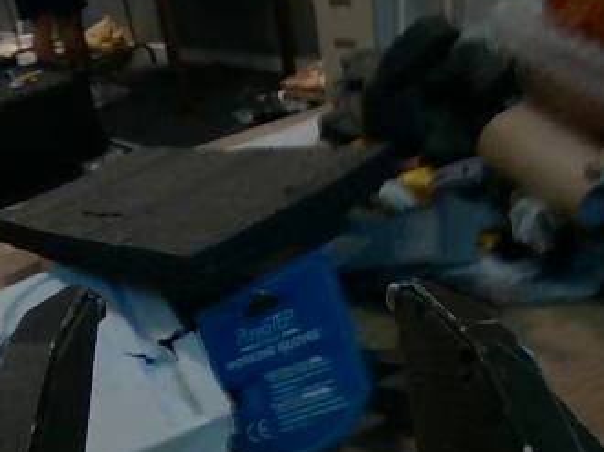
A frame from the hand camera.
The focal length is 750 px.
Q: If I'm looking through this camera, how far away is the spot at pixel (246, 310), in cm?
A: 35 centimetres.
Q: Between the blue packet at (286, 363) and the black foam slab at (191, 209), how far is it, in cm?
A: 13 centimetres.
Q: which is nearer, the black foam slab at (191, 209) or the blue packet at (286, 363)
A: The blue packet.
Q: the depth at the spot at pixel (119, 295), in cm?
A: 41 centimetres.
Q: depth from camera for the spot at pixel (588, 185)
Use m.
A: 0.40 metres.
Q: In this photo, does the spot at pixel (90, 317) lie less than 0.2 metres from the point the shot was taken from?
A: Yes.
